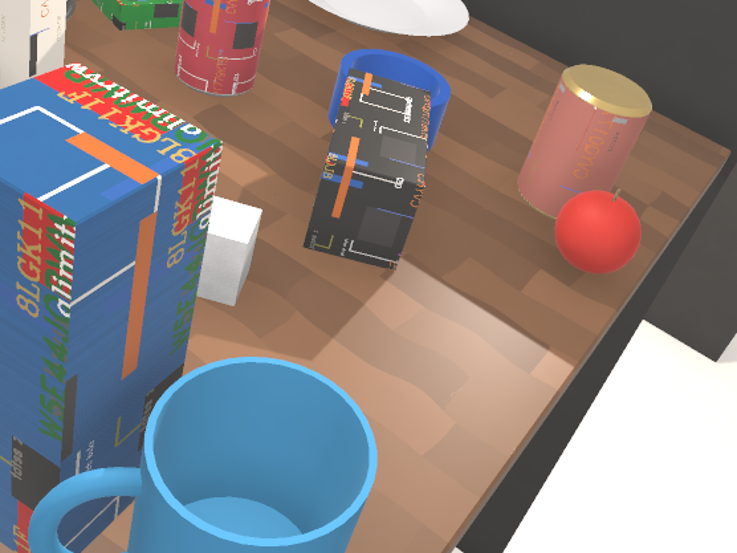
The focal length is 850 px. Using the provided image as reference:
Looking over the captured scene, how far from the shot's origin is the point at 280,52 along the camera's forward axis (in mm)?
782

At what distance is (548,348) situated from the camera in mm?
556

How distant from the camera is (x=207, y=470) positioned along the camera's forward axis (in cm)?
39.1

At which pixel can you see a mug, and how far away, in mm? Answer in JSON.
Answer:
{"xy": [239, 479], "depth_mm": 402}

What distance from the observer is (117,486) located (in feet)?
1.017

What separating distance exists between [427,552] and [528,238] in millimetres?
299

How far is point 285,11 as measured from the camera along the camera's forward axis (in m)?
0.854

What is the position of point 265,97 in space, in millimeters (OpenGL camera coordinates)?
(-86, 151, -712)

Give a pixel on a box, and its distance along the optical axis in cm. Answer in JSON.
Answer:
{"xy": [52, 288], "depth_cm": 26.8}

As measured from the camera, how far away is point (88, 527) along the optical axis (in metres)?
0.369

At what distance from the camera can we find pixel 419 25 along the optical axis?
0.906 metres

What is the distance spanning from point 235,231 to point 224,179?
13.0 centimetres

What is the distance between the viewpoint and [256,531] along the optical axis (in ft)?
1.311

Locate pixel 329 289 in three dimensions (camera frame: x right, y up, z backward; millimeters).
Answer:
(-25, -8, -546)
